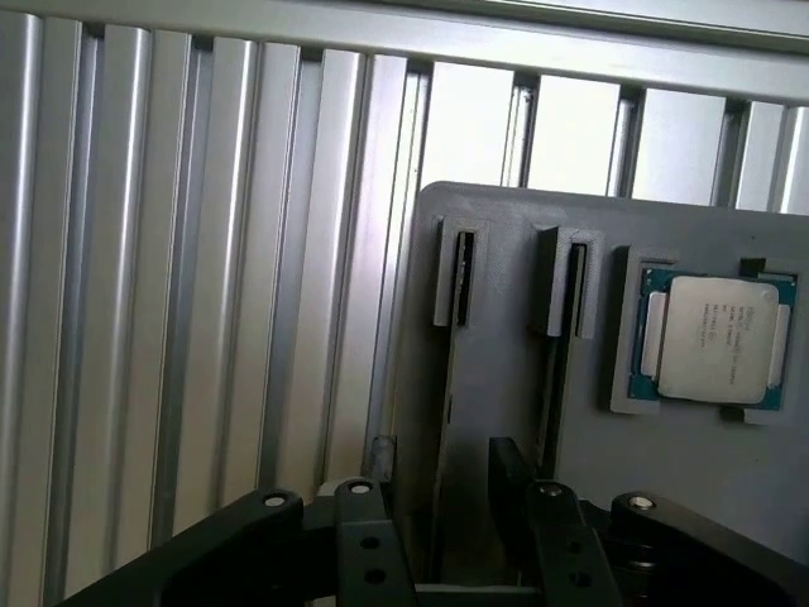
How wide should I open the fingers to get around the processor chip near <721, 319> (m)? Answer: 0.037 metres.
Say the depth of the processor chip near <721, 319>. [m] Answer: 0.166 metres.
